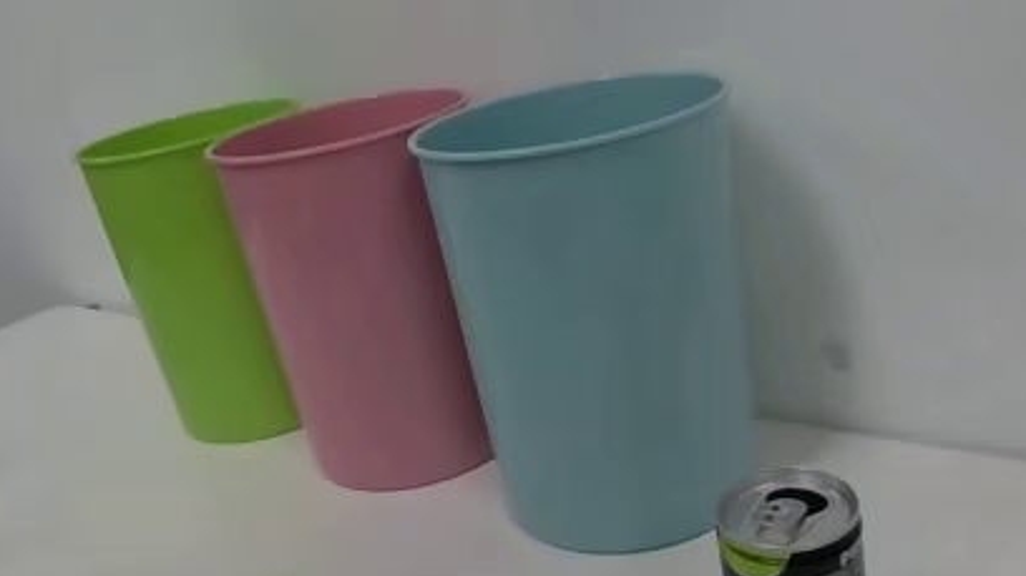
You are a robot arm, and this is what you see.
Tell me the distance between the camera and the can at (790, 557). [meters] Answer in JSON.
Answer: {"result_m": 0.340}
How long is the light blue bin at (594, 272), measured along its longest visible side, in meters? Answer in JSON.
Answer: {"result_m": 0.263}
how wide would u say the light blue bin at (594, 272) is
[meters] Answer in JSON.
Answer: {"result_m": 0.137}
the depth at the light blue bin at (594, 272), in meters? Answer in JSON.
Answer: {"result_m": 0.453}
